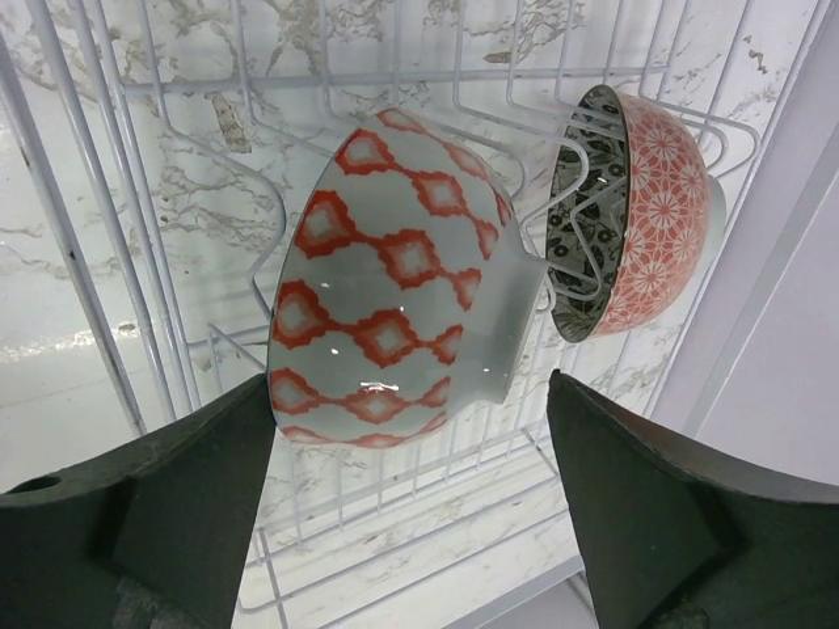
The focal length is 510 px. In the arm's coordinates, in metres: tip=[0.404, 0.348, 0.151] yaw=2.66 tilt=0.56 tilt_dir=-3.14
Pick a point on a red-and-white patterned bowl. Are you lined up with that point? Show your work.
Red-and-white patterned bowl: at (409, 287)
Spot straight below the gripper: (410, 387)
Error right in the image ≈ 0.000 m
Error up in the image ≈ 0.035 m
Image right, in the arm's axes = (cos(yaw), sin(yaw)) = (cos(2.66), sin(2.66)) = (-0.886, 0.463)
Image up, in the arm's axes = (-sin(yaw), cos(yaw)) = (-0.463, -0.886)
Move = error right · image right + error up · image up = 0.000 · (-0.886, 0.463) + 0.035 · (-0.463, -0.886) = (-0.016, -0.031) m
Target = tip + move = (0.404, 0.348) + (-0.016, -0.031) = (0.388, 0.317) m
Distance to move = √((-0.016)² + (-0.031)²) = 0.035 m
Lined up (within 0.02 m)? 0.035 ≥ 0.02, so no
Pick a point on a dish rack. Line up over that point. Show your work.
Dish rack: at (505, 98)
Spot straight below the gripper: (410, 387)
Error right in the image ≈ 0.128 m
Error up in the image ≈ 0.042 m
Image right, in the arm's axes = (cos(yaw), sin(yaw)) = (cos(2.66), sin(2.66)) = (-0.886, 0.463)
Image up, in the arm's axes = (-sin(yaw), cos(yaw)) = (-0.463, -0.886)
Move = error right · image right + error up · image up = 0.128 · (-0.886, 0.463) + 0.042 · (-0.463, -0.886) = (-0.133, 0.022) m
Target = tip + move = (0.404, 0.348) + (-0.133, 0.022) = (0.271, 0.370) m
Distance to move = √((-0.133)² + 0.022²) = 0.135 m
Lined up already (within 0.02 m)? 0.135 ≥ 0.02, so no
